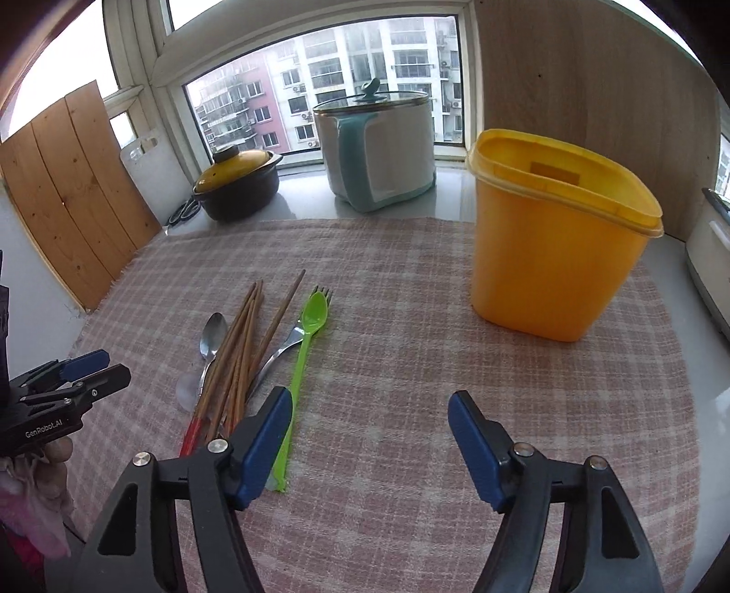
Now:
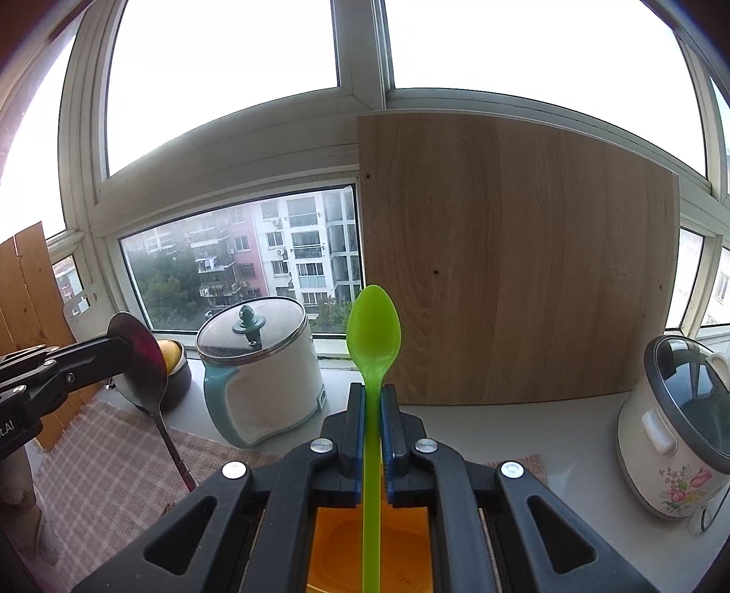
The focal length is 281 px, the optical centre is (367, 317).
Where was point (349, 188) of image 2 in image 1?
[452, 18]
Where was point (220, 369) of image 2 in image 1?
[355, 116]
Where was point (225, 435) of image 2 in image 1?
[351, 192]
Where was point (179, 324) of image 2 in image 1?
hidden
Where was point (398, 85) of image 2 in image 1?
out of view
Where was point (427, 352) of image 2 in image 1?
hidden
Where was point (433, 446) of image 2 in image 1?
on the gripper
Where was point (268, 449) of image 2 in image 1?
[387, 216]
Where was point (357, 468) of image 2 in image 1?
on the gripper
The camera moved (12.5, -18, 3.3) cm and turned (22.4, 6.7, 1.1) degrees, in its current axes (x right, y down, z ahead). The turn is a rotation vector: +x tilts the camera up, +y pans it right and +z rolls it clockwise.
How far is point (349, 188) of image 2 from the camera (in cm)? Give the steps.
Same point in image 1: (452, 18)
Lens distortion: too large to triangulate
Depth by eye ≈ 41.3 cm
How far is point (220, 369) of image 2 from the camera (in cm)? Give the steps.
Same point in image 1: (355, 116)
Lens distortion: too large to triangulate
Depth by eye ≈ 30.3 cm
